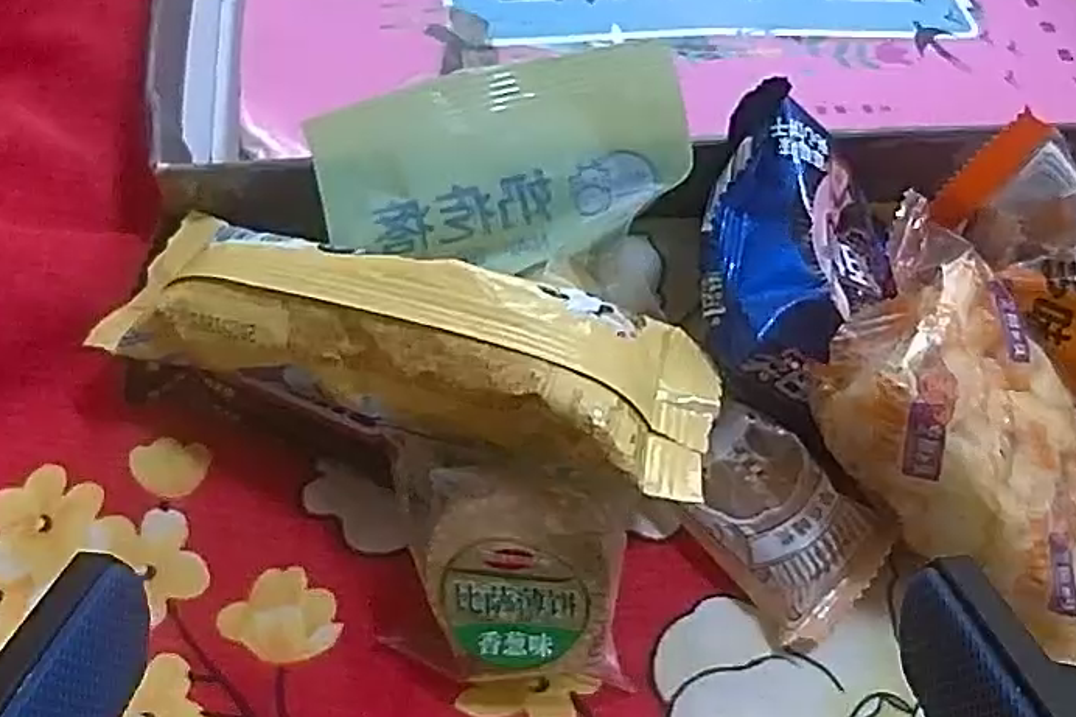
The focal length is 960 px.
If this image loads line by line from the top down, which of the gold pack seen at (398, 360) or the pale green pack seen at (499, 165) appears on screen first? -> The pale green pack
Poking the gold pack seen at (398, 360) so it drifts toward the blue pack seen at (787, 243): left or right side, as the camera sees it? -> Left
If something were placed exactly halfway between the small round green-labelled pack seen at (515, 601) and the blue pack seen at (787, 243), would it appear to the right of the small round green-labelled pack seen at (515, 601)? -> Yes
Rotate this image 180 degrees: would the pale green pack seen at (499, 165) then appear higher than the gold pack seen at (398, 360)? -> No
